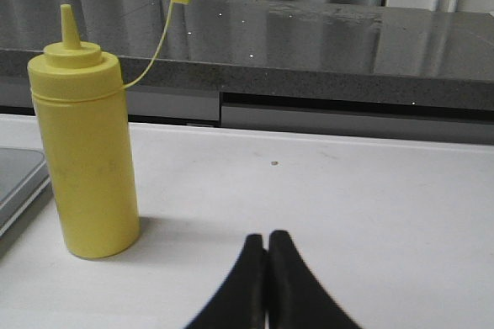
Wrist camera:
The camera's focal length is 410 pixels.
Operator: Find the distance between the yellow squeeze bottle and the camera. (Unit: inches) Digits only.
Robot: 11.0
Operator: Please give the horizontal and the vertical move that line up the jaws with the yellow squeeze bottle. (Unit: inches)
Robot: left by 5.2 / up by 0.8
